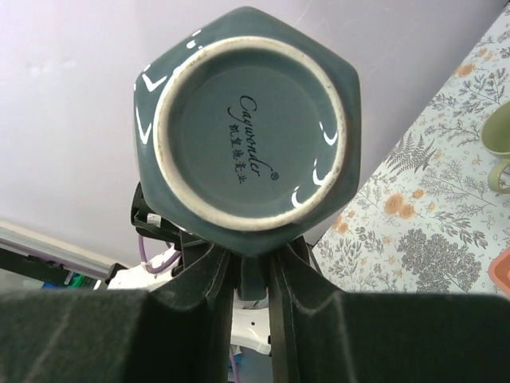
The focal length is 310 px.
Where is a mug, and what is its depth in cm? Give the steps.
Pixel: (247, 113)
Endpoints: (135, 131), (359, 131)
Span in pixels = 359 - 135 = 224 px
Real span ≈ 5.4 cm
Depth = focal length · real span / span in pixels = 310 · 5.4 / 224 = 7.5 cm
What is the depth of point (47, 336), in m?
0.031
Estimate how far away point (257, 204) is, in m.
0.076
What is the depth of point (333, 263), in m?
0.712
